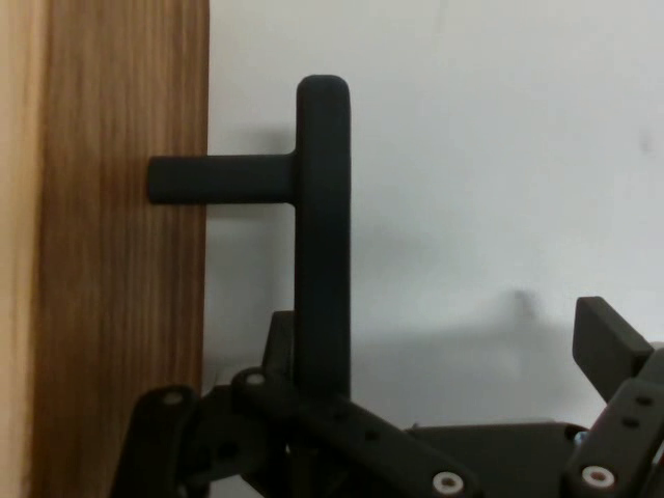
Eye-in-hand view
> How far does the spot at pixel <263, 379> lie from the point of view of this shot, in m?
0.13 m
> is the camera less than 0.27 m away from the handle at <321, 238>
Yes
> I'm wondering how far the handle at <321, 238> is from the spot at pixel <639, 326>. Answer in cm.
12 cm
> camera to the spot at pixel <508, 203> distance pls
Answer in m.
0.22 m
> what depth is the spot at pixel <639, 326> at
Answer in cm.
21 cm
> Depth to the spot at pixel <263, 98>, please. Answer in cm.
23 cm
